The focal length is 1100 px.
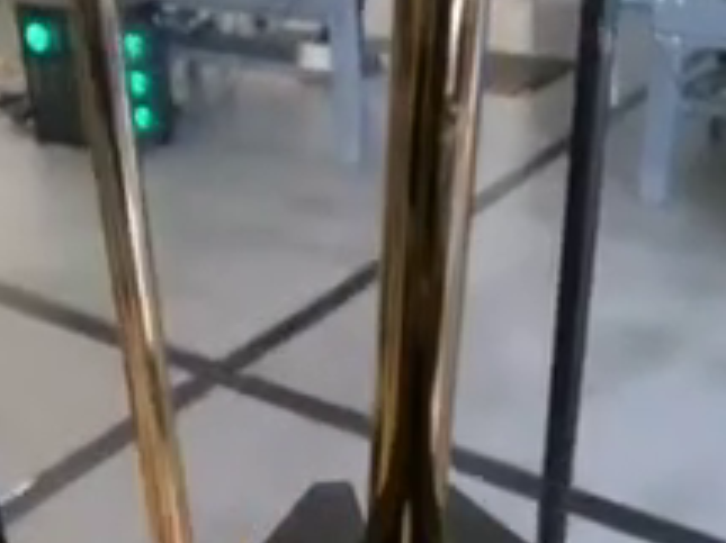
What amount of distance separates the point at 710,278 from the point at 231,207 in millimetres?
1373

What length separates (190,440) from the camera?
2.149m

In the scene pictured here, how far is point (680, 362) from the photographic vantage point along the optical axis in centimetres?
229.3

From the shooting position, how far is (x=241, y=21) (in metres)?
3.873

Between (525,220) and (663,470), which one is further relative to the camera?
(525,220)

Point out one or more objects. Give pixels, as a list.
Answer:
- black stem [582,187]

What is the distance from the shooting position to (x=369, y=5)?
357.5 cm

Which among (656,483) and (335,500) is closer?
(335,500)

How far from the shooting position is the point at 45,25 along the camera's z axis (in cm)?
359.1

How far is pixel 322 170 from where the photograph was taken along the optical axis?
348.5 cm

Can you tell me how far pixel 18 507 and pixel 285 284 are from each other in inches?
40.03

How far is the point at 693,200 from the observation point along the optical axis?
119.74 inches

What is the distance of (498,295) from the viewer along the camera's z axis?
264.9cm

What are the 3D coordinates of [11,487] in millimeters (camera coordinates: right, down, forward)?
(-662, 406, 1998)

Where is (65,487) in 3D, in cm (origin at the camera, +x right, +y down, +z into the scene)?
(-56.0, 40.6, 200.3)

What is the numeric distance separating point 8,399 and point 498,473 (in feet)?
3.402

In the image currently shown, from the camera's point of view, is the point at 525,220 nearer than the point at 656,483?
No

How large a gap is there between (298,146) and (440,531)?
363.0 centimetres
